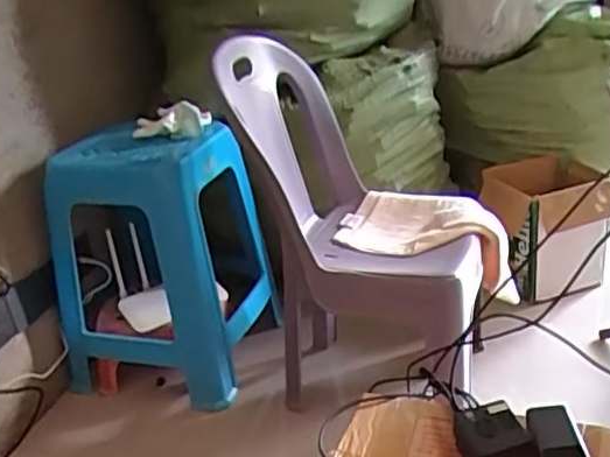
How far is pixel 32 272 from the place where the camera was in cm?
130.4

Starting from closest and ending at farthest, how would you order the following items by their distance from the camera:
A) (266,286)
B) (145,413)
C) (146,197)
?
(146,197), (145,413), (266,286)

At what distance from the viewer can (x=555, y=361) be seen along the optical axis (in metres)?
1.372

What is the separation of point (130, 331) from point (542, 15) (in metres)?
1.651

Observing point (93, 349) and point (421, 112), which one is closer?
point (93, 349)

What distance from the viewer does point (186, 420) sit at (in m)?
1.321

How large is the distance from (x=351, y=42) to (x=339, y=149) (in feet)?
0.682

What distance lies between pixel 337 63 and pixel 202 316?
573 millimetres

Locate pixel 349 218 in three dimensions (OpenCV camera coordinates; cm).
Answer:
(8.3, -1.9, 130.8)

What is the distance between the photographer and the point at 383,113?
1.492 m

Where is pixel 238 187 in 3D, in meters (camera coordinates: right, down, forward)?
(-0.126, -0.079, 1.347)

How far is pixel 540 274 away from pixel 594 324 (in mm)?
154

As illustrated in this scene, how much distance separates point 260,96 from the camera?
1.186m

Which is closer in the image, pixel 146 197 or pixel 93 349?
pixel 146 197

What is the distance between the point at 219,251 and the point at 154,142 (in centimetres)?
34.2

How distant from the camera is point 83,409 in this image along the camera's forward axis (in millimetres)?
1387

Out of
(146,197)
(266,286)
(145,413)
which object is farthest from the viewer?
(266,286)

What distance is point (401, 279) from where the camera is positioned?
1.088 metres

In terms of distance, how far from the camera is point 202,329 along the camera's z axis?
1.295m

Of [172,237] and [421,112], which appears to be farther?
[421,112]

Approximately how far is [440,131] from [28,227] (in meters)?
0.898

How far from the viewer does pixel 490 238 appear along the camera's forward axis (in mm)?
1240

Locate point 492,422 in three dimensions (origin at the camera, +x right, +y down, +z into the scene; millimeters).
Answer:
(235, 243, 871)
